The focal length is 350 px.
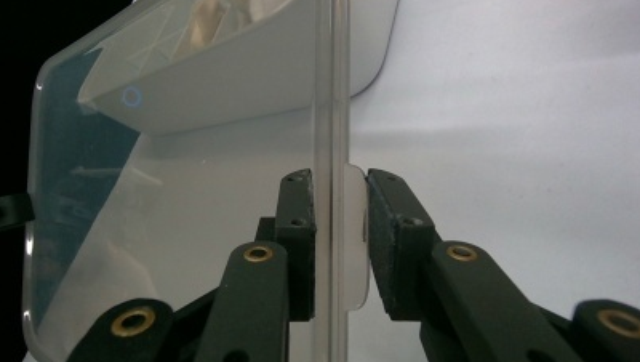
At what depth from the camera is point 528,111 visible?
6.21 inches

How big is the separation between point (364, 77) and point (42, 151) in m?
0.278

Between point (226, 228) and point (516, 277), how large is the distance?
16.2cm

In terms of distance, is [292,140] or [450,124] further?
[292,140]

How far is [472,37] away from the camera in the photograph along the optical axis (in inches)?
7.64

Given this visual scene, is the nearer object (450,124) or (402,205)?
(402,205)

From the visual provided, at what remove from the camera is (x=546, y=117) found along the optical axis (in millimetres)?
152

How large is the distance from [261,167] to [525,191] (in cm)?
14.8

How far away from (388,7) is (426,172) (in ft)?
0.383

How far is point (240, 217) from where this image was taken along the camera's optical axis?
220 millimetres

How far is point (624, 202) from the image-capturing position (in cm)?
12.4

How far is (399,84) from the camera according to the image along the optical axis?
8.24 inches

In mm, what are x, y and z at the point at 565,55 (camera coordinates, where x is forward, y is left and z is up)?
(160, -112, 57)

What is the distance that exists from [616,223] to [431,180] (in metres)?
0.070

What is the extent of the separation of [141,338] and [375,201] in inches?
2.36

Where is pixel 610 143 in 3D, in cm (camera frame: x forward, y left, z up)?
(13.5, -11.1, 1.4)

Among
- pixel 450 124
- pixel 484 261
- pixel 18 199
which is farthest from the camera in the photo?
pixel 18 199

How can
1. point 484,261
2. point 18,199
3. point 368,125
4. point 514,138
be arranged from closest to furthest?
point 484,261
point 514,138
point 368,125
point 18,199

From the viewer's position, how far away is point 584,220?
128 millimetres

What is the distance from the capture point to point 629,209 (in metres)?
0.123

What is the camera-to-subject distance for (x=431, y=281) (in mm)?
72

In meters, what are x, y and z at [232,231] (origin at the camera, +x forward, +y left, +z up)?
(0.219, 0.055, -0.032)

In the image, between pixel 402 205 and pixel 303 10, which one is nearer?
pixel 402 205
